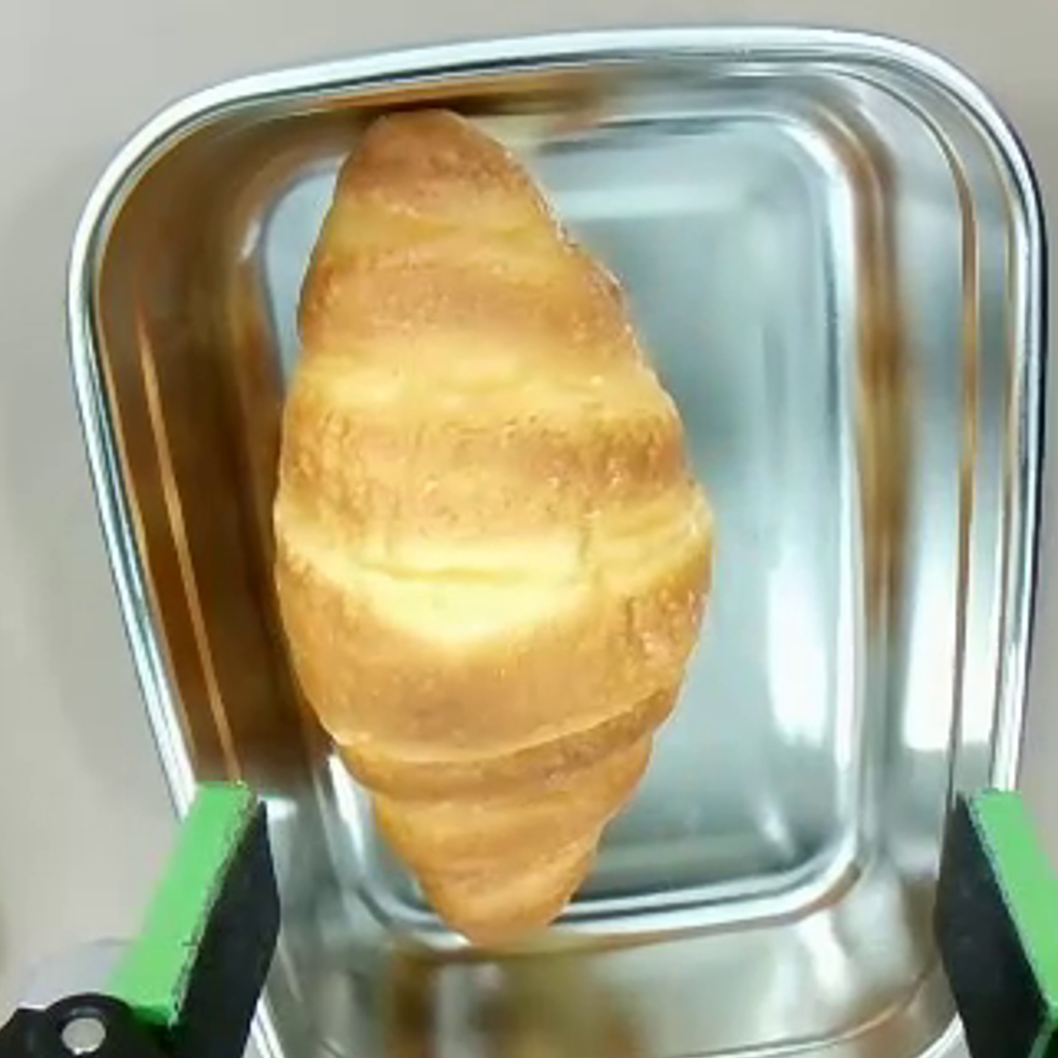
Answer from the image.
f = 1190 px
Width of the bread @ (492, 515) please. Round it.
Roughly 0.06 metres

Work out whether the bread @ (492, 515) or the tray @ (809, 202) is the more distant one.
The tray

